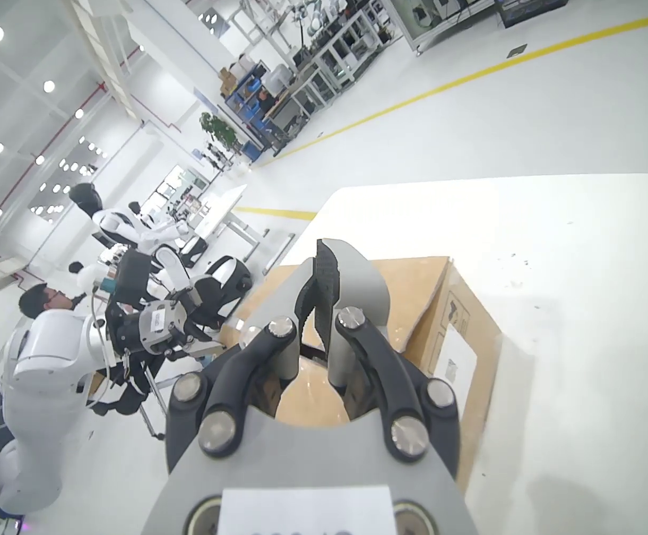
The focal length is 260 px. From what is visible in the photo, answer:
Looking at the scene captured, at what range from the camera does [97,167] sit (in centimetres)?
541.3

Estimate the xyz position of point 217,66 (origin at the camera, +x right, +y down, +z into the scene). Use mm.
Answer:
(-2082, -3864, 4576)

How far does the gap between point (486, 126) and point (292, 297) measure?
1.830m

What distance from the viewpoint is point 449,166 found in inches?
58.05

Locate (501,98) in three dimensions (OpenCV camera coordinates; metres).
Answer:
(1.076, -1.024, 1.464)

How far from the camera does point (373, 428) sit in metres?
0.060

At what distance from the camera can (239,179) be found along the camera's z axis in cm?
550.6

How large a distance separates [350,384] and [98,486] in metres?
3.675

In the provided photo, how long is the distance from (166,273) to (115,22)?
577.4 cm

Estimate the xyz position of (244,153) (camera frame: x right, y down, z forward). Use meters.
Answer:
(-1.833, -2.552, 5.561)

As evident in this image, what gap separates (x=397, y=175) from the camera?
1.788 m

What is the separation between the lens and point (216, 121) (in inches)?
200.80

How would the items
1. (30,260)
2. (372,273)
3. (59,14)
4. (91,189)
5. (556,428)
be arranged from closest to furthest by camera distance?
(372,273) < (556,428) < (91,189) < (59,14) < (30,260)

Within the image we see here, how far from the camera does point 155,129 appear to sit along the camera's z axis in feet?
18.370

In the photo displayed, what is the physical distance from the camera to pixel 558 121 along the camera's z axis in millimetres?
1106

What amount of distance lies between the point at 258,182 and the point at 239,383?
5.142m

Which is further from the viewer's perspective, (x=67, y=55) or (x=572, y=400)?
(x=67, y=55)

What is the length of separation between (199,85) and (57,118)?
330.4cm

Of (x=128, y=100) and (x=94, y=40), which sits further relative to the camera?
(x=128, y=100)

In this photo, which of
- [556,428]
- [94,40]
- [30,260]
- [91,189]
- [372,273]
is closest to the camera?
[372,273]

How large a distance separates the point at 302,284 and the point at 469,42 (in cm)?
317.5

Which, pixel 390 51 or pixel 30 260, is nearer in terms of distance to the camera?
pixel 390 51

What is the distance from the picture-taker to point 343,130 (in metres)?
3.112
